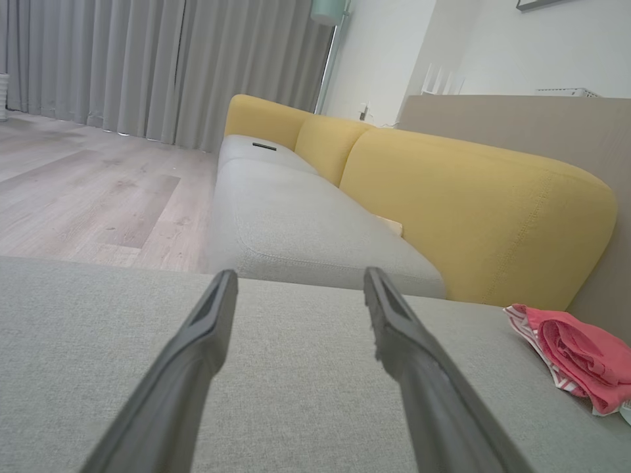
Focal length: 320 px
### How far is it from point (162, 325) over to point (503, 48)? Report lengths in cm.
~196.7cm

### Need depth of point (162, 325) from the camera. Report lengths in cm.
~31.3cm

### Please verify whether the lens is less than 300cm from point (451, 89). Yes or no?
yes

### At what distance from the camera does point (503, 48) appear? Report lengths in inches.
~63.6in

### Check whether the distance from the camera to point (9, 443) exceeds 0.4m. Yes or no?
no

